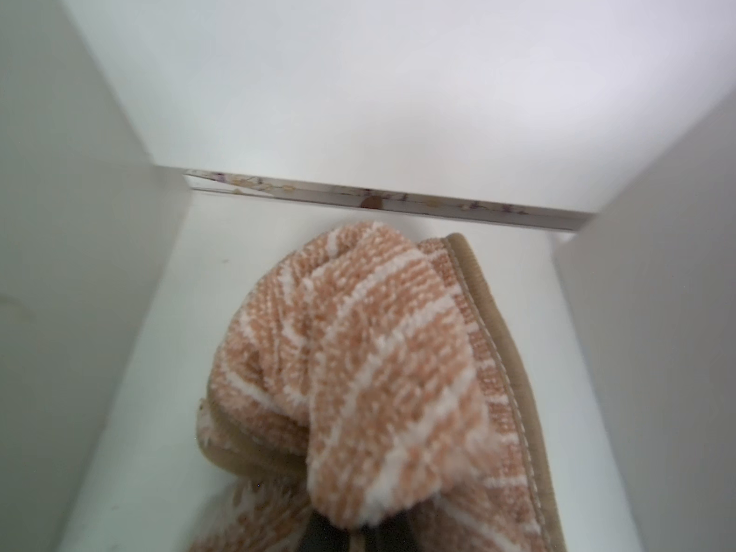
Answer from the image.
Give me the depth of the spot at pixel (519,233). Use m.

Around 0.138 m.

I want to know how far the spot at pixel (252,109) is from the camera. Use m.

Around 0.090 m.

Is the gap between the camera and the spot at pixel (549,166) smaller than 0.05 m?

No.

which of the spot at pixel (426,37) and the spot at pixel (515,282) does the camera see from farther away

The spot at pixel (515,282).

